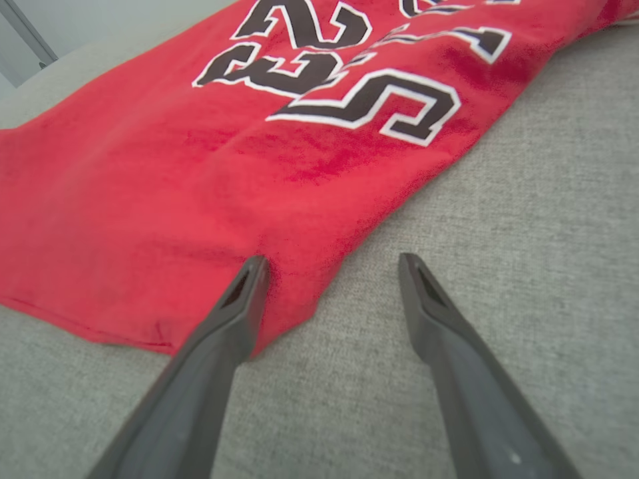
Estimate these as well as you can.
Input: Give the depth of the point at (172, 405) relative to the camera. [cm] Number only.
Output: 6
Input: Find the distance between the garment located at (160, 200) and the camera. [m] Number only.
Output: 0.14
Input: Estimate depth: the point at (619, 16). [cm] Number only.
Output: 13
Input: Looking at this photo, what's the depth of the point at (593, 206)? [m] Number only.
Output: 0.11
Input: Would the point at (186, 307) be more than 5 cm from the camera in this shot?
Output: yes
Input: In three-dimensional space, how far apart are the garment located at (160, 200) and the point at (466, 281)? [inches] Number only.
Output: 5
